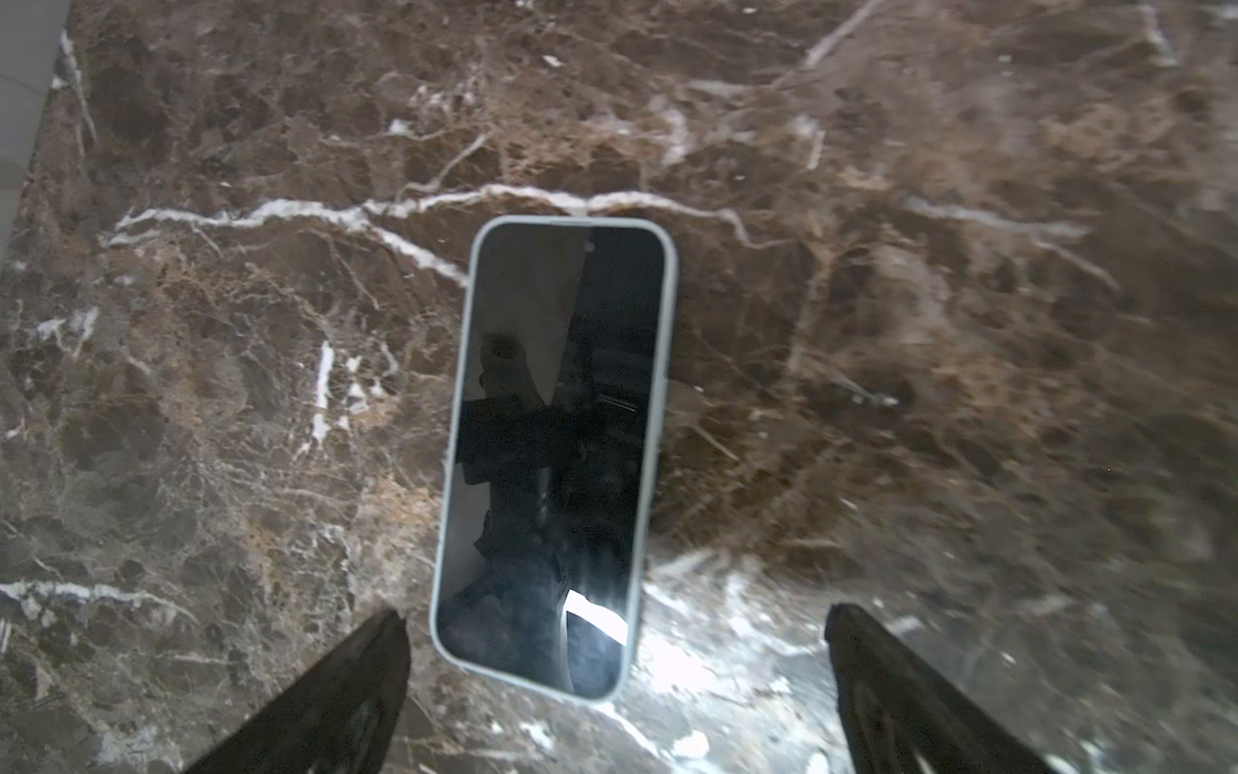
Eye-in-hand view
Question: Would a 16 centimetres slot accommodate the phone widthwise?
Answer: Yep

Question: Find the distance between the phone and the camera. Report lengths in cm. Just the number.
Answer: 14.8

